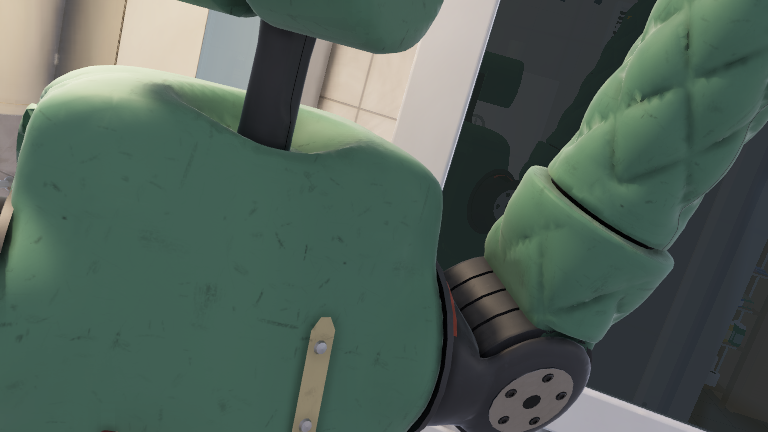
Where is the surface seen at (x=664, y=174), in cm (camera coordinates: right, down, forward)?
(19.5, -2.9, 41.4)

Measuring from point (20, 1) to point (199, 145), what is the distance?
129.0cm

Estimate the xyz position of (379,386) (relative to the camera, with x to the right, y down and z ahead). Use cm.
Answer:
(-0.3, 12.1, 42.4)

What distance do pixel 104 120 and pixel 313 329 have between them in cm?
18.0

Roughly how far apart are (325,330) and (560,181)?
8.25 inches

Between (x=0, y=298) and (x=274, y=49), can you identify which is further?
(x=274, y=49)

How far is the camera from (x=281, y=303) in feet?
1.246

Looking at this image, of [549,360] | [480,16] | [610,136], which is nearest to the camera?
[610,136]

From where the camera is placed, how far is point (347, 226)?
0.398 metres

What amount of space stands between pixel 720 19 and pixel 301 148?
11.70 inches

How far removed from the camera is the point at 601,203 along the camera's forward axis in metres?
0.430

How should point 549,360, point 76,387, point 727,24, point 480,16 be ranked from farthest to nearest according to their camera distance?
point 480,16 > point 549,360 > point 727,24 > point 76,387

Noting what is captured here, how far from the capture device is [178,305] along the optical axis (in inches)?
14.10

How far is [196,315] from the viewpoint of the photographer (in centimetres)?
36.1

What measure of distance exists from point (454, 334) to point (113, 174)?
25.7 centimetres

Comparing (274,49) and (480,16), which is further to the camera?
(480,16)

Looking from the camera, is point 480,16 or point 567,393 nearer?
point 567,393

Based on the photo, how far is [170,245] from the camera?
0.354 meters

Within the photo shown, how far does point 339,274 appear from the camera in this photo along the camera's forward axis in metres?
0.400

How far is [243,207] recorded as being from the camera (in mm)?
363

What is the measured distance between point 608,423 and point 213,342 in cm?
73.8

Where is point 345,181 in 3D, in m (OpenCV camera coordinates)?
(-0.025, -0.023, 0.393)

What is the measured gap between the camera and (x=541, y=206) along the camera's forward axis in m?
0.449
